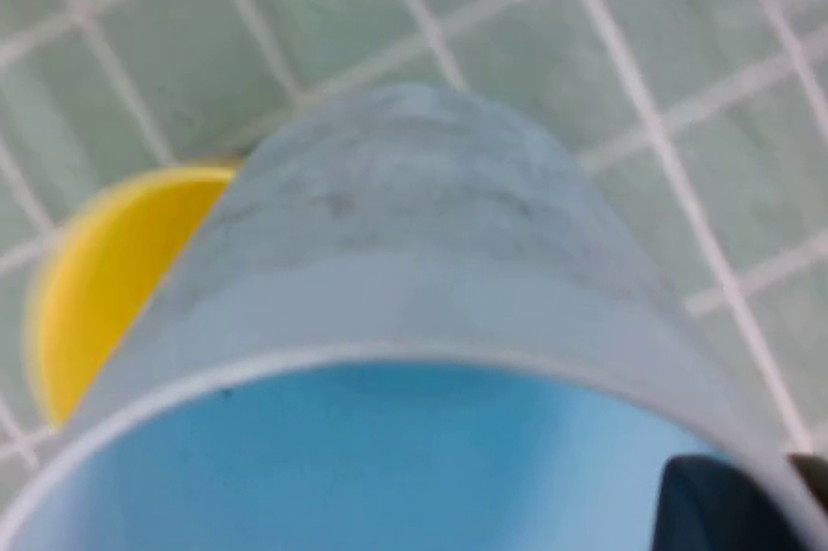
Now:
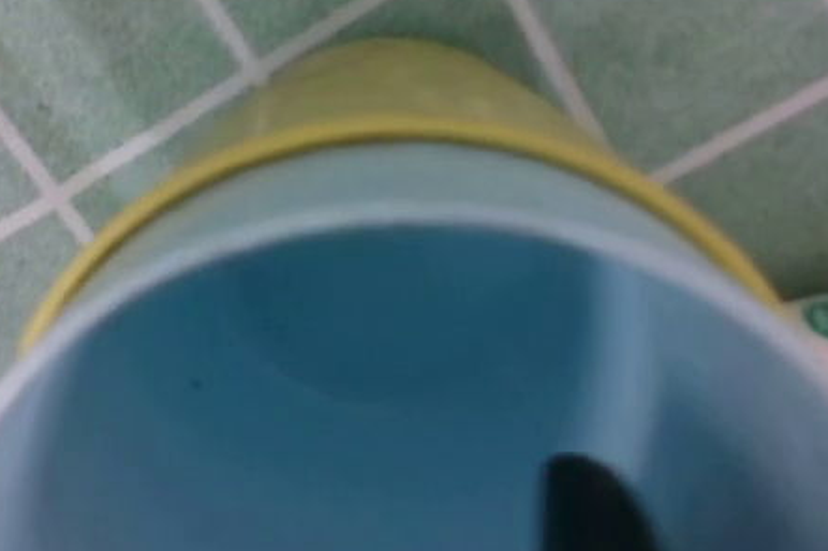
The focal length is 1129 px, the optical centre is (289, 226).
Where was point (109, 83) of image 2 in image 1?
[89, 173]
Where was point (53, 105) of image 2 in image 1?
[54, 185]
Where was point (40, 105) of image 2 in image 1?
[47, 184]
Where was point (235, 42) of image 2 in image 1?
[164, 154]
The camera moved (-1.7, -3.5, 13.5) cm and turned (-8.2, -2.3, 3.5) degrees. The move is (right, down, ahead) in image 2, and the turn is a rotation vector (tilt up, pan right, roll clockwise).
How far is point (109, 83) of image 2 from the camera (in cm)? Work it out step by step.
Same point in image 1: (89, 173)
Lens distortion: small
With the camera's turn undone = (89, 173) rotated by (8.2, 2.3, -3.5) degrees = (125, 21)
Disparity in y = 21 − 83 = -62 px
Pixels from centre = 21 − 226 = -205 px
Depth = (focal length × move down − pixels from centre × move ahead) ÷ disparity = (1129 × (-3.5) − (-205) × 13.5) ÷ (-62) = (-3951.5 − (-2767.5)) ÷ (-62) = -1184 ÷ (-62) = 19.1 cm
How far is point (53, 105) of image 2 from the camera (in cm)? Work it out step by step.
Same point in image 1: (54, 185)
Lens distortion: small
With the camera's turn undone = (54, 185) rotated by (8.2, 2.3, -3.5) degrees = (91, 36)
Disparity in y = 36 − 105 = -69 px
Pixels from centre = 36 − 226 = -190 px
Depth = (focal length × move down − pixels from centre × move ahead) ÷ disparity = (1129 × (-3.5) − (-190) × 13.5) ÷ (-69) = (-3951.5 − (-2565)) ÷ (-69) = -1386.5 ÷ (-69) = 20.1 cm
